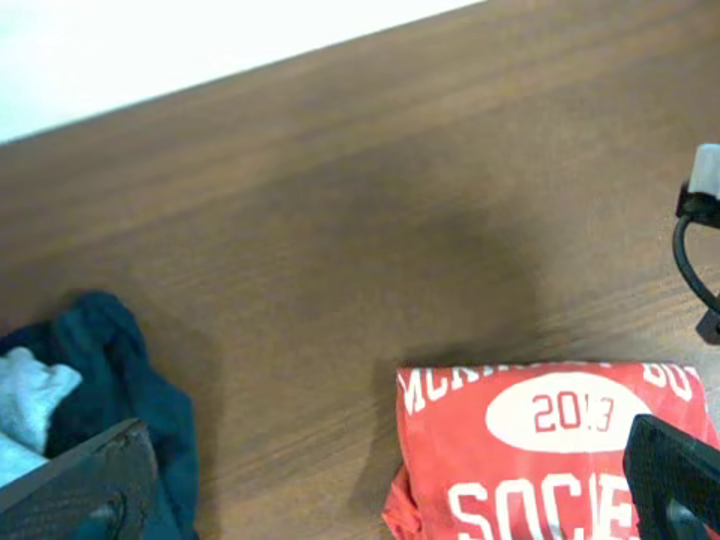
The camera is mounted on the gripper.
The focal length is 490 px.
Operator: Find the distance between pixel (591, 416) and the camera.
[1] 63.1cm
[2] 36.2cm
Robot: [2] 36.2cm
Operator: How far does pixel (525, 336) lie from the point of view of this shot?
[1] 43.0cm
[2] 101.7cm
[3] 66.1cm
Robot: [1] 43.0cm
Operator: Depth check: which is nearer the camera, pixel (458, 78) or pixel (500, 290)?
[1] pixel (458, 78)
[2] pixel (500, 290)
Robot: [2] pixel (500, 290)
